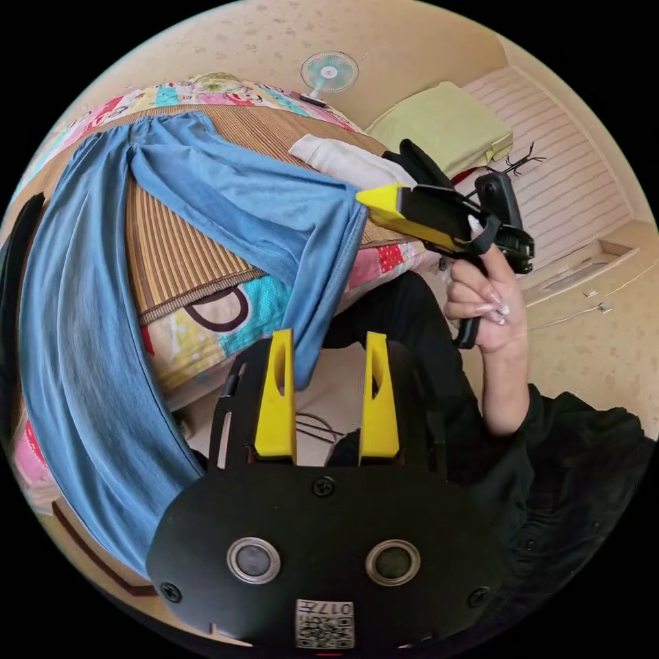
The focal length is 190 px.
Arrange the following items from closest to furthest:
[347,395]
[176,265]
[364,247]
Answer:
[176,265] → [364,247] → [347,395]

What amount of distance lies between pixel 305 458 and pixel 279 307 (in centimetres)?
83.7

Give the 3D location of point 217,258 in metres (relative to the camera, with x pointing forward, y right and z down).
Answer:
(0.253, -0.177, -0.121)

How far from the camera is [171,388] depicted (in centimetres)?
22.1

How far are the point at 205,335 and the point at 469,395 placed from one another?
1.897 feet

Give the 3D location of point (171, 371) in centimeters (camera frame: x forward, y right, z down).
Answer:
(21.6, -22.7, 4.8)

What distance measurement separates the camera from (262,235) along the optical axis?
27.4cm

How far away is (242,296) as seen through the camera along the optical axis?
0.271 metres

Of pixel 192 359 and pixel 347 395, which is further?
pixel 347 395

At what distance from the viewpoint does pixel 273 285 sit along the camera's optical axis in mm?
302

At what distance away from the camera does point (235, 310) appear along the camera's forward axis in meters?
0.267

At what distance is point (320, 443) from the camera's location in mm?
902

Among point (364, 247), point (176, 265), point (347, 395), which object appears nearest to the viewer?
point (176, 265)

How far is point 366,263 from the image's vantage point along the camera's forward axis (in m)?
0.447

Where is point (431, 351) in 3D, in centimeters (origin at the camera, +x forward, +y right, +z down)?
(48.2, 26.5, 3.7)

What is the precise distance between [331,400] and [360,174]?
109.7 cm

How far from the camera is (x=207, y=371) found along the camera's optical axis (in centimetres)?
26.7

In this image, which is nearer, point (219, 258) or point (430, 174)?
point (219, 258)

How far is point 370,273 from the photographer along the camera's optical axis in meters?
0.464

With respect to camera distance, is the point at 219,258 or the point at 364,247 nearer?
the point at 219,258

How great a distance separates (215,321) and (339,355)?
102.3 centimetres

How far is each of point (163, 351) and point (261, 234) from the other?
0.227 m

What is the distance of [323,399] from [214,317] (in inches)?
37.44
